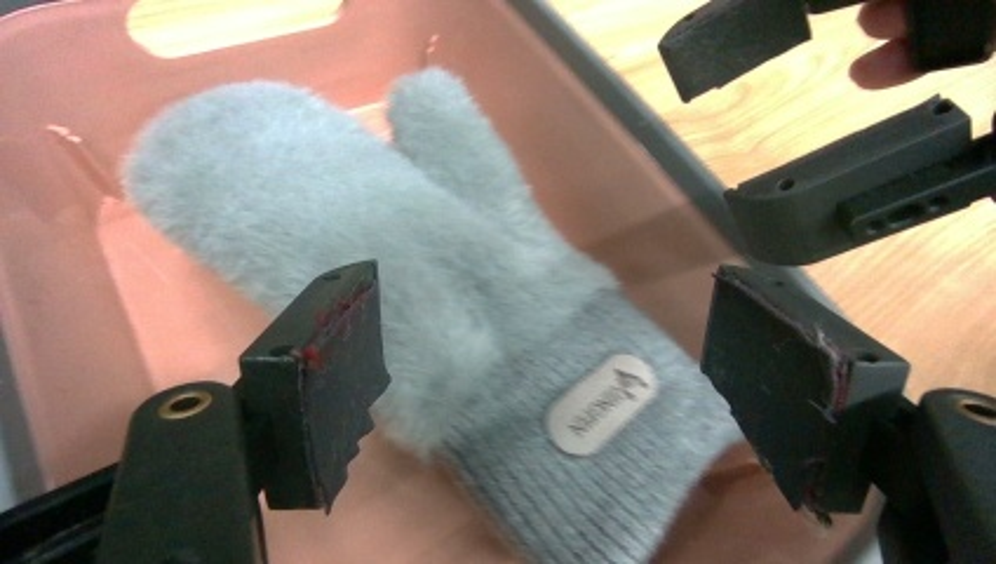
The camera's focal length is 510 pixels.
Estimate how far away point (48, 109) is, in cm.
18.2
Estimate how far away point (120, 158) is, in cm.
20.7
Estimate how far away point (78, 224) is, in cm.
19.9
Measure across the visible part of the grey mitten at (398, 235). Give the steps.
True span: about 19.5 cm
Endpoints: (231, 85), (685, 493)
Apparent span = sqrt((685 - 231)^2 + (493 - 85)^2) = 610 px
